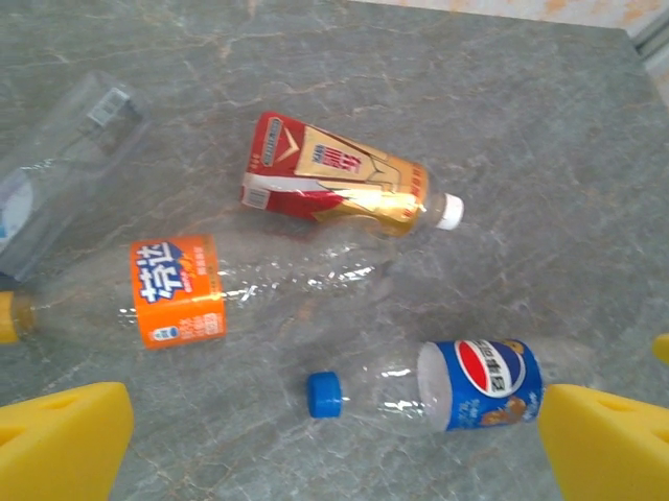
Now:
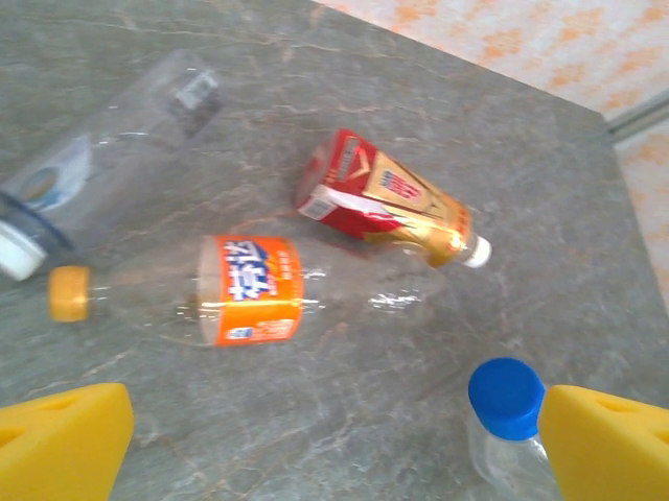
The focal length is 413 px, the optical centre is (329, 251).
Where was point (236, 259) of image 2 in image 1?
[147, 262]
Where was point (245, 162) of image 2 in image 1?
[188, 165]
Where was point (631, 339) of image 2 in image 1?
out of view
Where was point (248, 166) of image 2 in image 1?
[191, 169]
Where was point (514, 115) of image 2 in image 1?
[502, 55]
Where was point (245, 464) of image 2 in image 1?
[209, 460]
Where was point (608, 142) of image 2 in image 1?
[635, 59]
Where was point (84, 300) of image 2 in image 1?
[10, 322]
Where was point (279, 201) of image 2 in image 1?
[227, 197]
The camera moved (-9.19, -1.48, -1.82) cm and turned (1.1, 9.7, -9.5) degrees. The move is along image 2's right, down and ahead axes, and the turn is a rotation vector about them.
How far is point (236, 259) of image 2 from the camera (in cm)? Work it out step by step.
In image 1: (147, 262)
Lens distortion: small
With the camera's turn undone = (147, 262) rotated by (-1.1, -9.7, 9.5) degrees = (56, 232)
Parallax in x = 56 - 236 = -180 px
Pixels from centre = 56 - 329 = -273 px
Depth = (focal length * move right - pixels from centre * move ahead) / parallax = (413 * (-9.19) - (-273) * (-1.82)) / (-180) = (-3795.47 - 496.86) / (-180) = -4292.33 / (-180) = 23.8 cm
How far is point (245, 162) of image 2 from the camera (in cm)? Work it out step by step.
In image 1: (188, 165)
Lens distortion: small
With the camera's turn undone = (188, 165) rotated by (-1.1, -9.7, 9.5) degrees = (123, 138)
Parallax in x = 123 - 245 = -122 px
Pixels from centre = 123 - 329 = -206 px
Depth = (focal length * move right - pixels from centre * move ahead) / parallax = (413 * (-9.19) - (-206) * (-1.82)) / (-122) = (-3795.47 - 374.92) / (-122) = -4170.39 / (-122) = 34.2 cm
